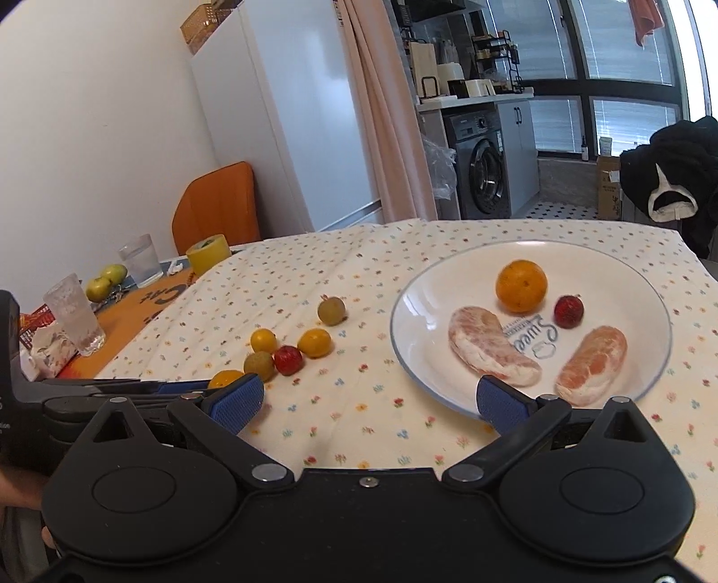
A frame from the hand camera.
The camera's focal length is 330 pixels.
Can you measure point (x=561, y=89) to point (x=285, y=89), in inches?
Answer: Around 86.2 inches, point to point.
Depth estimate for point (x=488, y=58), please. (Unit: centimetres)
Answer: The depth is 201.8 centimetres.
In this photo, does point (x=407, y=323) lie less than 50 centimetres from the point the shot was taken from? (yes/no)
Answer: yes
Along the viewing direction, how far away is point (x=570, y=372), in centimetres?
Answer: 17.3 centimetres or so.
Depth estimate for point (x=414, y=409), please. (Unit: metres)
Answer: It's 0.210 metres away.
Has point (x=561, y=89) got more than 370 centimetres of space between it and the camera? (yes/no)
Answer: no
